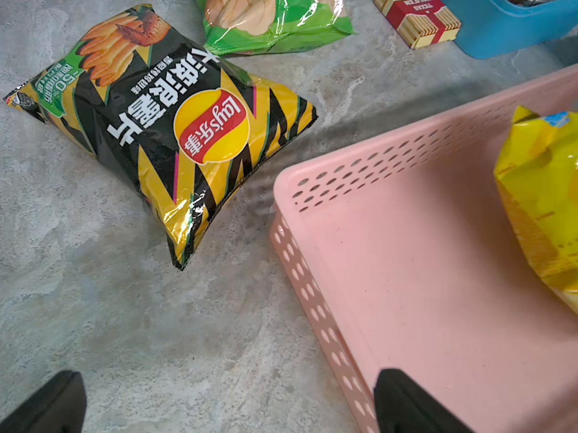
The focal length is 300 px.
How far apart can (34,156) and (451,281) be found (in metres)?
0.38

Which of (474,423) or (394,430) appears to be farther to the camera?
(474,423)

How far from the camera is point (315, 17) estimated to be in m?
0.32

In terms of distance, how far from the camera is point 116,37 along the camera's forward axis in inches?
9.05

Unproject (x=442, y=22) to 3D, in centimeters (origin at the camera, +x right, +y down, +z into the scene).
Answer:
(18.1, -22.3, 41.6)

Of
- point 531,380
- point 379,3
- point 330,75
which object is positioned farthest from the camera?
point 379,3

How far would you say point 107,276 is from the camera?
0.710ft

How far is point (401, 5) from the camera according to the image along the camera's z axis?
1.357 feet

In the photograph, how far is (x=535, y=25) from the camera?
42.3 cm

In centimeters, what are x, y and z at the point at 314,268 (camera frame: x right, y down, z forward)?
(1.3, 2.9, 18.6)

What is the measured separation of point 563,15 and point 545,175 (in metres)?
0.30

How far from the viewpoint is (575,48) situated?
490 millimetres

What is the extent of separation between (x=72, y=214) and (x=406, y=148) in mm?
280

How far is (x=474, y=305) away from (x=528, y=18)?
1.049 feet

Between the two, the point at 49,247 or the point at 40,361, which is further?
the point at 49,247

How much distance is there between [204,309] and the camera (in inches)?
8.98

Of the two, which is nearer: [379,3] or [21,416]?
[21,416]

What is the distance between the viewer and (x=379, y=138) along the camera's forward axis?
0.23 m

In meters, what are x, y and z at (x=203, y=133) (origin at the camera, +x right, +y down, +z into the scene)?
(-0.064, -0.057, 0.214)

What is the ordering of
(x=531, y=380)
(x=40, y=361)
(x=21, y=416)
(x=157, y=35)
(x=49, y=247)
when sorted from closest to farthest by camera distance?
(x=21, y=416) → (x=40, y=361) → (x=49, y=247) → (x=157, y=35) → (x=531, y=380)

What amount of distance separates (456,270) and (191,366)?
0.769 feet

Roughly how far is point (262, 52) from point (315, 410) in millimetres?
323

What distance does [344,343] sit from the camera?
177 millimetres
